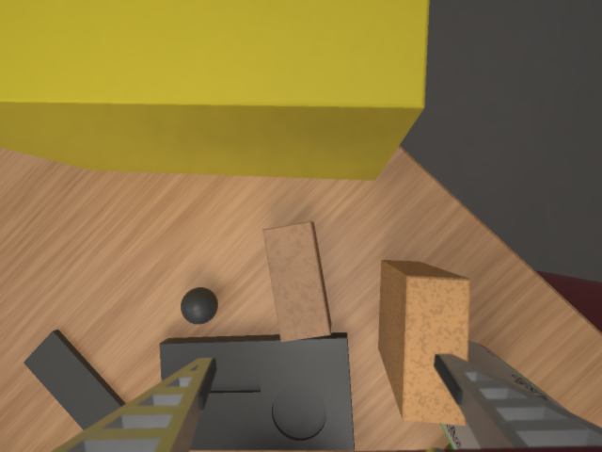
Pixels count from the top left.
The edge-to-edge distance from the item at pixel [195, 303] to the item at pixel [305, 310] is 4.3 centimeters.
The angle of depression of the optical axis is 84 degrees.
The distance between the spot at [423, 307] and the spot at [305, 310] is 8.9 centimeters.
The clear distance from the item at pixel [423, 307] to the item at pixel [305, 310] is 3.2 centimeters.
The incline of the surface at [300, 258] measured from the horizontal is 0 degrees.
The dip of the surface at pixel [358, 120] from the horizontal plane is 90 degrees.
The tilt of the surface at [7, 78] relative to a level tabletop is 0 degrees.
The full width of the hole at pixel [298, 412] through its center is 3.6 centimeters.
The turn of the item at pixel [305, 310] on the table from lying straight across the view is 80 degrees.
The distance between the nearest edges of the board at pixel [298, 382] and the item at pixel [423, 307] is 2.0 centimeters.
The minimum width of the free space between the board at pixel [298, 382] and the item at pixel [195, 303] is 1.2 centimeters.
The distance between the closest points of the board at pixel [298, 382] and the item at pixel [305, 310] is 0.3 centimeters.
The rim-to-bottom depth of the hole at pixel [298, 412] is 0.3 centimeters.
